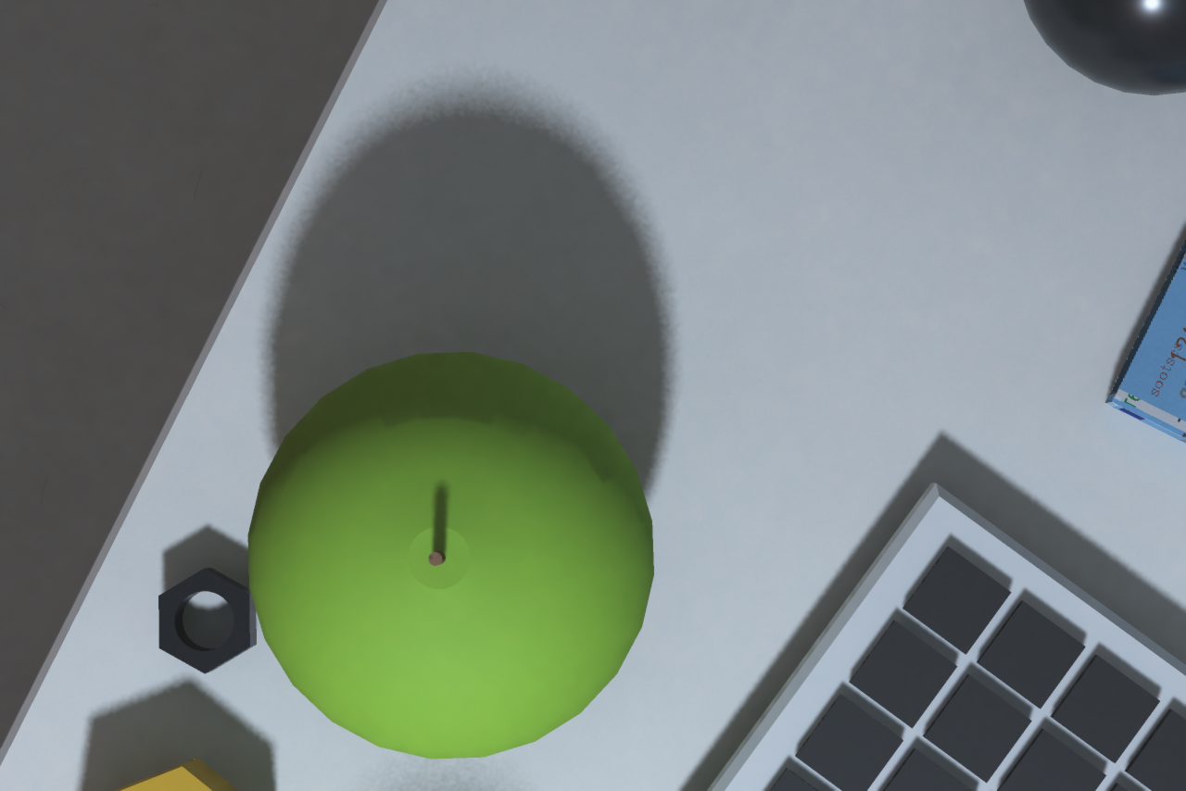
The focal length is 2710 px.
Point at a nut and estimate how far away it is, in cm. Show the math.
Pixel: (178, 635)
Endpoints: (182, 582), (229, 660)
Span in the image = √((229 − 182)² + (660 − 582)²) = 91 px
Actual span ≈ 1.9 cm
Depth = focal length × actual span / span in the image = 2710 × 1.9 / 91 = 56.6 cm
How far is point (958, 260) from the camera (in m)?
0.582
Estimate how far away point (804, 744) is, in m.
0.562
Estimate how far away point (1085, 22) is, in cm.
53.9
